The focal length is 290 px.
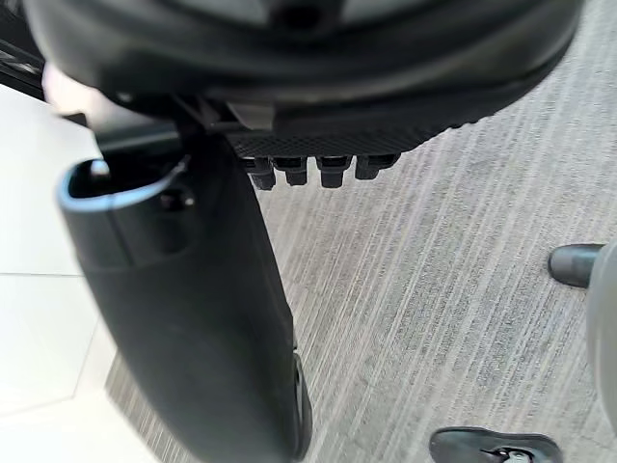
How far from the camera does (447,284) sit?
55.9 centimetres

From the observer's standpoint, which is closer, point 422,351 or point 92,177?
point 92,177

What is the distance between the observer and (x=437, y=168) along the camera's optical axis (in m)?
0.597

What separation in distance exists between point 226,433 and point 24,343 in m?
1.025

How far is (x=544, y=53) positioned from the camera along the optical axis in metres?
0.049

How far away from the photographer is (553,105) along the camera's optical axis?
517mm

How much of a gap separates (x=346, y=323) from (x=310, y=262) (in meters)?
0.165

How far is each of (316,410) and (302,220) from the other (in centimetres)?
43.9

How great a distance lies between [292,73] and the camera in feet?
0.154

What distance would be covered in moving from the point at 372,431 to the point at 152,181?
0.687 meters

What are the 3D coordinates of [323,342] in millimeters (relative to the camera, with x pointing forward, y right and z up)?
(663, 25, -248)

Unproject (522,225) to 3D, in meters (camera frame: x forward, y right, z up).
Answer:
(0.516, 0.373, 0.017)

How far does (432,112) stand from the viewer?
56 millimetres

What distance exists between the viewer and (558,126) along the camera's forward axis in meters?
0.509

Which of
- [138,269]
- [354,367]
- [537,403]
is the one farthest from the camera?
[354,367]

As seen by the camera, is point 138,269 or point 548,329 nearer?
point 138,269

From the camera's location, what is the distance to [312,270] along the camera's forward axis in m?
0.703

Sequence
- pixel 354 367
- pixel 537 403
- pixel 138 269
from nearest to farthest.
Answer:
pixel 138 269, pixel 537 403, pixel 354 367

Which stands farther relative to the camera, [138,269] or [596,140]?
[596,140]

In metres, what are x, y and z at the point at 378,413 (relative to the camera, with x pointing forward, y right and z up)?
(0.585, 0.133, -0.360)

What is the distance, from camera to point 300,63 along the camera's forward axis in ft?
0.149

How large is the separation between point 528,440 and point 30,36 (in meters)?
0.945

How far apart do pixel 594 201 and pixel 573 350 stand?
246mm
